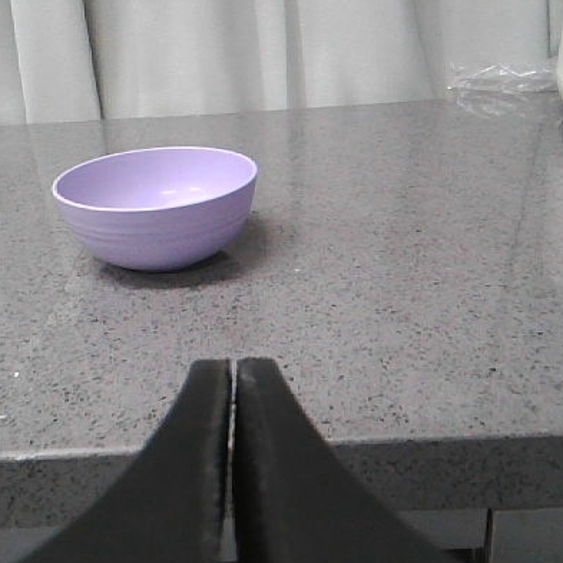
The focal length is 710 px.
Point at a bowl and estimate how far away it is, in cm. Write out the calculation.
Location: (148, 209)
Edge pixels: (60, 208), (249, 208)
Size in the image = 249 - 60 = 189 px
True size: about 11.4 cm
Distance = focal length * true size / size in the image = 710 * 11.4 / 189 = 42.8 cm
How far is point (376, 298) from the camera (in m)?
0.41
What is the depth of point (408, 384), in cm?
32.8
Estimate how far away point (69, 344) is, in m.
0.38
